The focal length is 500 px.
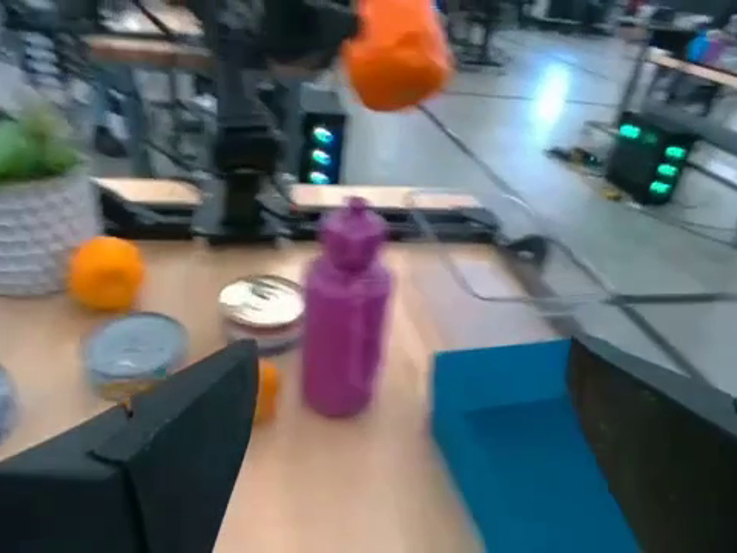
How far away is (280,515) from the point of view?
36.5 centimetres

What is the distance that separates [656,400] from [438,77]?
276 mm

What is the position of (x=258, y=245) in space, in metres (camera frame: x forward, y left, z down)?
(0.683, 0.150, -0.043)

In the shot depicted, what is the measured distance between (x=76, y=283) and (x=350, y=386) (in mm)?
302

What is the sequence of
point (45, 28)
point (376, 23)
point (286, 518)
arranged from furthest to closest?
point (45, 28) > point (286, 518) > point (376, 23)

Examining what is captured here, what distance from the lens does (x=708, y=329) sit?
208.8 cm

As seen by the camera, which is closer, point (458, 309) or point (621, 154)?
point (458, 309)

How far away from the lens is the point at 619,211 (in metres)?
3.036

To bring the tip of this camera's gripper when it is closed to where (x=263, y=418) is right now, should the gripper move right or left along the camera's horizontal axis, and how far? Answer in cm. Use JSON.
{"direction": "left", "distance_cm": 10.2}

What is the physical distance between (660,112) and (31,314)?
142.64 inches

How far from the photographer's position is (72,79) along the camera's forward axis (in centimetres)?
177.4

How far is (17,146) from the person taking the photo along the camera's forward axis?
482 mm

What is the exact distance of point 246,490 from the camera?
1.242 ft

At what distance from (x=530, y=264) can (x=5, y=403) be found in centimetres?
59.6

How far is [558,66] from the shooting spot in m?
5.795

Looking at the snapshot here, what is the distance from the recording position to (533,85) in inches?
211.73

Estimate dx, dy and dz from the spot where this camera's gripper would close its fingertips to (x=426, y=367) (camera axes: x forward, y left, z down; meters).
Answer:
(0.405, -0.048, 0.076)

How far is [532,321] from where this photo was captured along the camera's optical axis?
1.962ft

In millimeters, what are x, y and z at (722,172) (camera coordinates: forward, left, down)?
(3056, -2199, -644)

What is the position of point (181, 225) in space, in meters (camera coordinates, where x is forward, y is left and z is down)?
(0.657, 0.245, -0.068)

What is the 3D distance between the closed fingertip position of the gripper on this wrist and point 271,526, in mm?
307

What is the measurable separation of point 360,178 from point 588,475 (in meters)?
2.713

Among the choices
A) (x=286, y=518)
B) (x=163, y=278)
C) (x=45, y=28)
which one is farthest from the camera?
(x=45, y=28)

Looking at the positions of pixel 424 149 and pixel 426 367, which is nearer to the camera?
pixel 426 367

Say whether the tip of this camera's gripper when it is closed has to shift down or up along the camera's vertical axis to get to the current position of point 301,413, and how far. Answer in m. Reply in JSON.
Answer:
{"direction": "down", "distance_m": 0.105}

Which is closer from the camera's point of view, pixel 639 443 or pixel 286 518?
pixel 639 443

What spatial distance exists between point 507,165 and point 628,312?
1.654 metres
